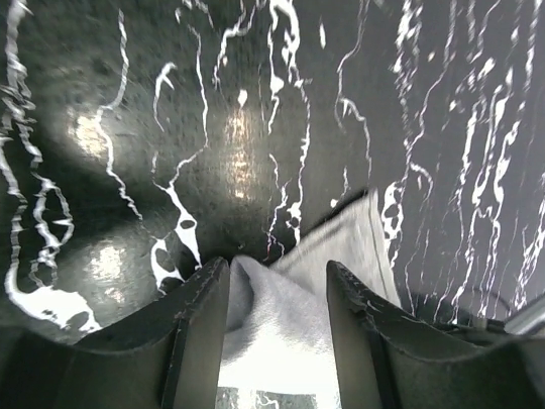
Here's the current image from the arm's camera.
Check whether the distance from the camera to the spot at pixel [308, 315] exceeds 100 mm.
Yes.
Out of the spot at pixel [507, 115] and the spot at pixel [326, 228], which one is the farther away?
spot at pixel [507, 115]
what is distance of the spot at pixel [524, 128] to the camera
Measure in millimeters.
386
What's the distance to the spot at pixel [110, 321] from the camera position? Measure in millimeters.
176
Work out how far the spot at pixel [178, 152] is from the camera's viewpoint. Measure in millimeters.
178
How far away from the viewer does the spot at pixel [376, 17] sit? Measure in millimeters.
232
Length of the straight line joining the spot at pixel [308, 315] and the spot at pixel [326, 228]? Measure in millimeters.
55
